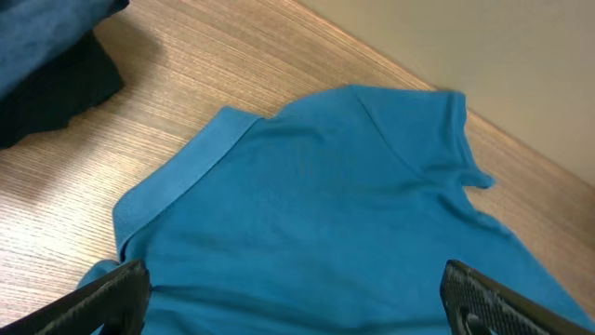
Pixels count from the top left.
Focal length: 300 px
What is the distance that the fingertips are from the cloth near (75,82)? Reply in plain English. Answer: It measures 265 mm.
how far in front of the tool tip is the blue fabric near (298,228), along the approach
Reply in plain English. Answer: 200 mm.
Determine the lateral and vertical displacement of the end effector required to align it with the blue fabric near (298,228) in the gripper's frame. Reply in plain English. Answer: You'd move 1 mm to the right and 135 mm down.
